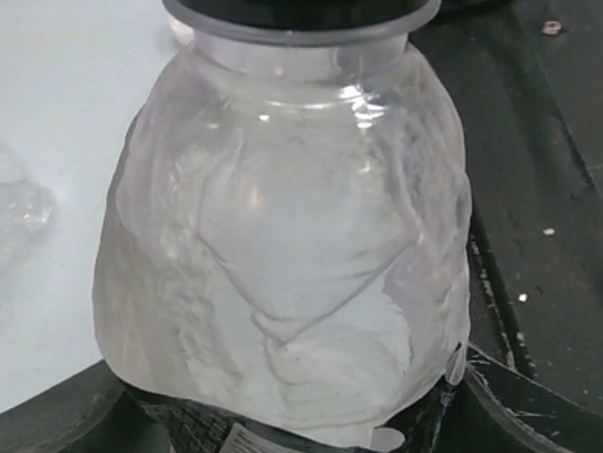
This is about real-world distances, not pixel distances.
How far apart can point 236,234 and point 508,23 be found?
0.339 metres

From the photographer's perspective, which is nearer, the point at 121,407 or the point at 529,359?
the point at 121,407

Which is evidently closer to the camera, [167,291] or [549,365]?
[167,291]

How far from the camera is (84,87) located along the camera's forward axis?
1.325 ft

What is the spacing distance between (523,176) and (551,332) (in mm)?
85

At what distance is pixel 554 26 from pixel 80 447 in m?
0.360

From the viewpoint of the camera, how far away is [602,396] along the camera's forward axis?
259mm

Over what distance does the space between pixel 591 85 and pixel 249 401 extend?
0.315 metres

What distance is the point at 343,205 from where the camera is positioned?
74 millimetres

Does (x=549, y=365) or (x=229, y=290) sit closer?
(x=229, y=290)

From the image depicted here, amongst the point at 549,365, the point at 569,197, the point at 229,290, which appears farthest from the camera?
the point at 569,197

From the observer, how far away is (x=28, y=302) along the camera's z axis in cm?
33.5

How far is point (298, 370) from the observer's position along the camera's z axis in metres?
0.081

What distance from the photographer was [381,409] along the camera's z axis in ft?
0.284

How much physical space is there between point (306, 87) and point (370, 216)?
0.69 inches

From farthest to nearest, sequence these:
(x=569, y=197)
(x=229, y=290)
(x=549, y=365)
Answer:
(x=569, y=197) > (x=549, y=365) > (x=229, y=290)

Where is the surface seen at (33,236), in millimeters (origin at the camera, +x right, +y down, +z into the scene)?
(-158, 6, 355)

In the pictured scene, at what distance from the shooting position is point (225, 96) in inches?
2.97

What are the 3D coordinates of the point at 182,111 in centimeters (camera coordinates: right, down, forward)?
(-1.5, -1.5, 7.8)

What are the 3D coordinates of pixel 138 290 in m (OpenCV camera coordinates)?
(-0.022, 0.009, 0.083)

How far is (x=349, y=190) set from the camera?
74 mm

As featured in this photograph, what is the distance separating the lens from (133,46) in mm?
413

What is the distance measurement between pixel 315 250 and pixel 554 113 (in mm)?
295
